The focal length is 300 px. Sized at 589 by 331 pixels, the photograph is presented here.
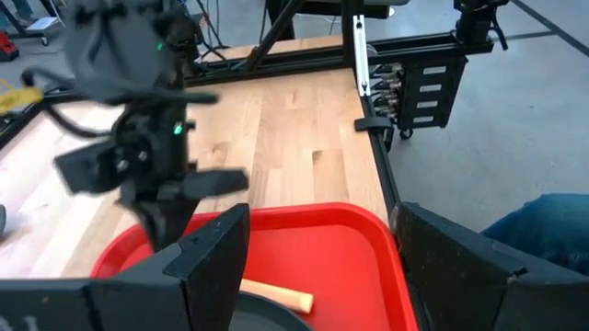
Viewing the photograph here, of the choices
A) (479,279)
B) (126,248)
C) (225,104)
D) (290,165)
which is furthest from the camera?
(225,104)

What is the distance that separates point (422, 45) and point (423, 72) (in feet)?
0.220

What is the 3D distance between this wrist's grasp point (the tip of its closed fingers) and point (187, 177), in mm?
190

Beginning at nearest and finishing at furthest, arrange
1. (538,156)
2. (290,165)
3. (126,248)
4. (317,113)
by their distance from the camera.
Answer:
1. (126,248)
2. (290,165)
3. (317,113)
4. (538,156)

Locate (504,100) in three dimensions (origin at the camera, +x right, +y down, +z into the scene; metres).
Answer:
(1.313, -0.429, 1.860)

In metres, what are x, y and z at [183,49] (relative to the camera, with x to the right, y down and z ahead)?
(-0.243, -0.257, 0.638)

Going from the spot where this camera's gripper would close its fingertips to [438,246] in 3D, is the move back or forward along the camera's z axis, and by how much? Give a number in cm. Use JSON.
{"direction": "back", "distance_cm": 2.9}

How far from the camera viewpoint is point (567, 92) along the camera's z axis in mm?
1841

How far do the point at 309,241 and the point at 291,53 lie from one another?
18.89 inches

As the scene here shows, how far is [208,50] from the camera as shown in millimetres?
725

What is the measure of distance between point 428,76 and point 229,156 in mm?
461

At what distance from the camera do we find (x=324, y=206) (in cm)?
37.1

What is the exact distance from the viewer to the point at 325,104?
561mm

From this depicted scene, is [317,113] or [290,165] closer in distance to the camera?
[290,165]

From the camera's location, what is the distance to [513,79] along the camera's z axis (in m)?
2.004

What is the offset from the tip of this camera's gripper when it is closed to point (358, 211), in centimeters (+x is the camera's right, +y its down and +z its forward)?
(6.5, 3.3, 25.1)

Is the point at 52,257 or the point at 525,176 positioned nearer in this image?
the point at 52,257

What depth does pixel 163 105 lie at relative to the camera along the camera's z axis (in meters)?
0.266

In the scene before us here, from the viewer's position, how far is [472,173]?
149.6 centimetres

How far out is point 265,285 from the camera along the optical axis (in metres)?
0.330

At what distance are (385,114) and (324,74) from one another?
8.04 inches

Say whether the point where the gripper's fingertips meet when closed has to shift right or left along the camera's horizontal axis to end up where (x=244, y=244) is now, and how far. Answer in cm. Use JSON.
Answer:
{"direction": "left", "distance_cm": 2.7}

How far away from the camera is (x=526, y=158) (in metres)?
1.516

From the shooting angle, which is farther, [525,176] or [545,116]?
[545,116]

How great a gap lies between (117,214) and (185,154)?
0.226 meters

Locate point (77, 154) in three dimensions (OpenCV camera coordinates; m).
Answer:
(-0.171, -0.011, 0.231)

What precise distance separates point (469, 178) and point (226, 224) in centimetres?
164.6
